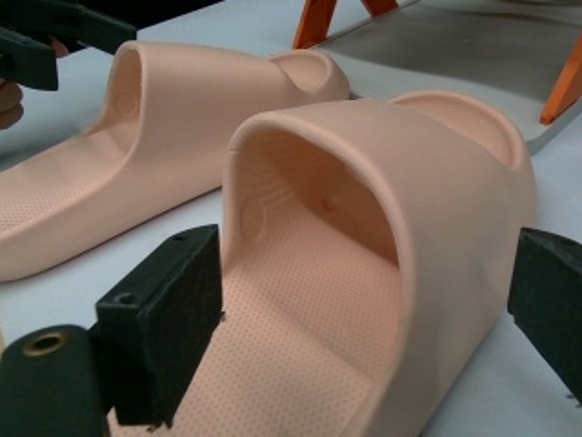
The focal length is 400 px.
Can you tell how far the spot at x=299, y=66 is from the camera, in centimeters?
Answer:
About 28.2 cm from the camera.
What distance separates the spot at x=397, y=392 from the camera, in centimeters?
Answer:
Around 10.5 cm.
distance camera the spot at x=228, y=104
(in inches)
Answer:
Roughly 8.8 in.
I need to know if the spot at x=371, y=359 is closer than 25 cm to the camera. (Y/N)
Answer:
Y
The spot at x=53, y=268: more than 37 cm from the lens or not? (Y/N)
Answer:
N
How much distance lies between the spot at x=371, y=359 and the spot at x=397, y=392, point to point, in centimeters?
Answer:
Around 1.6 cm.
